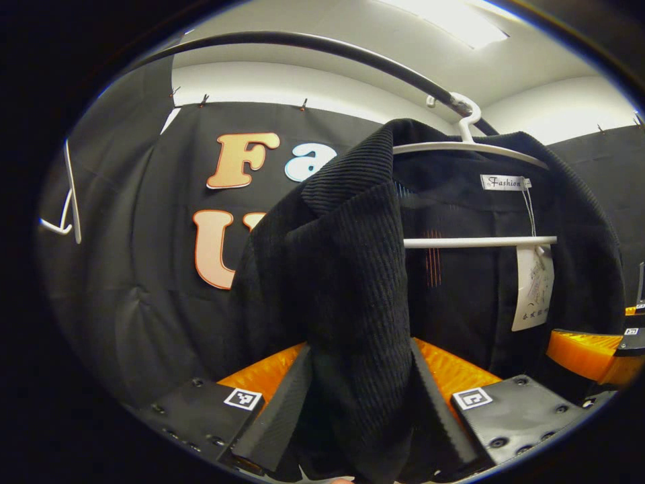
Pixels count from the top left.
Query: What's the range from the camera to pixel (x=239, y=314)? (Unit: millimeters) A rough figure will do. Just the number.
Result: 148
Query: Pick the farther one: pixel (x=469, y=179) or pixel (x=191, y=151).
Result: pixel (x=191, y=151)
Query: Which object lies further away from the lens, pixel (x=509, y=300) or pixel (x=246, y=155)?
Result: pixel (x=246, y=155)
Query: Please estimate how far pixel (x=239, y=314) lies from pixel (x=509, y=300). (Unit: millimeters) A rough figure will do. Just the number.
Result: 215
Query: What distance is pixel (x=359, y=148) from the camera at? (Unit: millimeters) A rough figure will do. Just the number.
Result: 131
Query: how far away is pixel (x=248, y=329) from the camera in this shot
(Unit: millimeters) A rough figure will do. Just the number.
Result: 142
